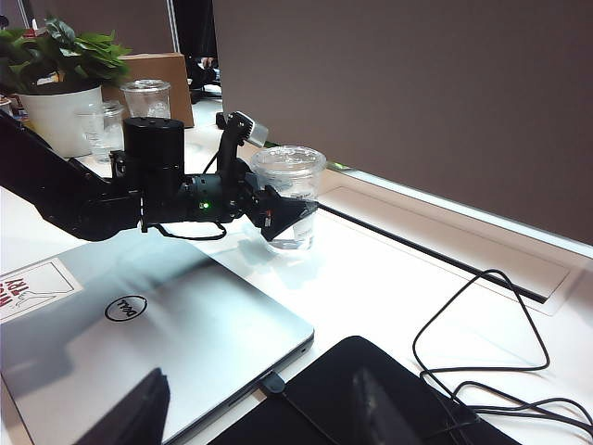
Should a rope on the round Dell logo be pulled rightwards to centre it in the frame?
yes

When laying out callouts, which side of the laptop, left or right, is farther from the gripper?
left

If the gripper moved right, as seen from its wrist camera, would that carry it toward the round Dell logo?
no

